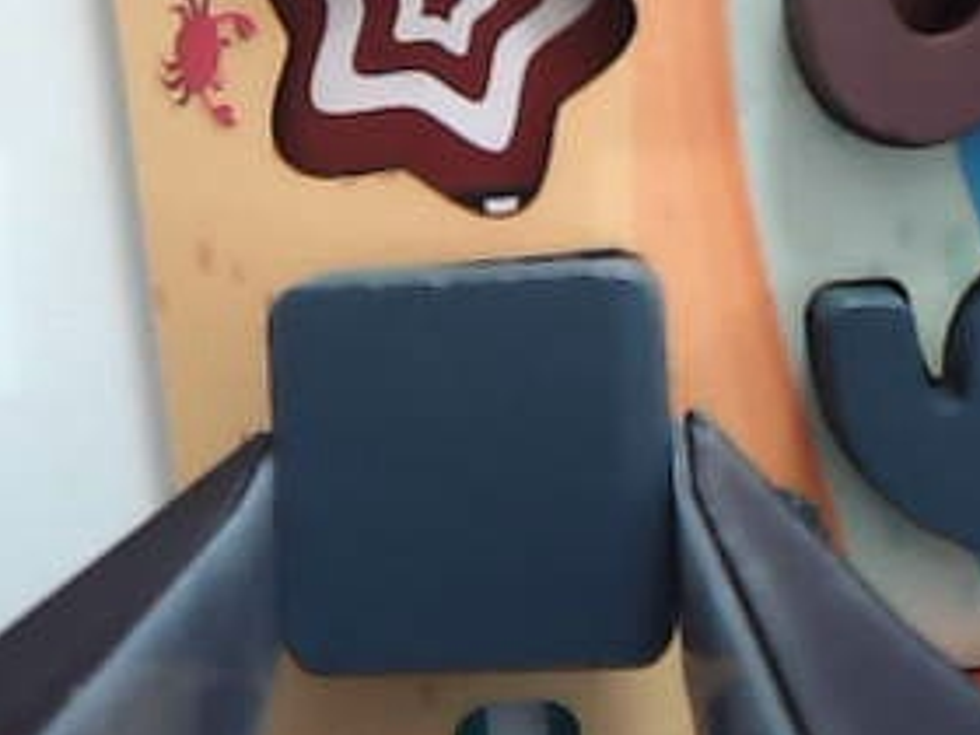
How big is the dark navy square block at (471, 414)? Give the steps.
Physical size ≈ 3.1 cm
Endpoints: (467, 267), (478, 665)
Apparent size = √((478 − 467)² + (665 − 267)²) = 398 px
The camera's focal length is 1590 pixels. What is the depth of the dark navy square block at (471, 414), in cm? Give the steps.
Distance from the camera = focal length × physical size / apparent size = 1590 × 3.1 / 398 = 12.4 cm
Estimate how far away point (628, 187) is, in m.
0.14
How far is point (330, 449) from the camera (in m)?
0.12
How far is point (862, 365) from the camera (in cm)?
14.1
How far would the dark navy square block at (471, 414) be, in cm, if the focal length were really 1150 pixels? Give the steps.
Distance from the camera = focal length × physical size / apparent size = 1150 × 3.1 / 398 = 9.0 cm
